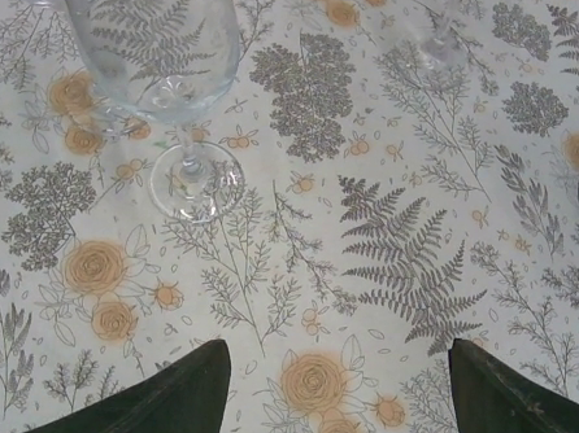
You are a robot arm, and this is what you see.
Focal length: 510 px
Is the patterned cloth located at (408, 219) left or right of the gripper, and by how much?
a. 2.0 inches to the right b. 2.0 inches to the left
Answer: a
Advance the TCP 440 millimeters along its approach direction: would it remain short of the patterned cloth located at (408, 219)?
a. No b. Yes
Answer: a
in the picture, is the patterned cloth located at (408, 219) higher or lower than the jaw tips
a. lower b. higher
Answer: b
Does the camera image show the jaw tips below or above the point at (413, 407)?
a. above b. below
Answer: a
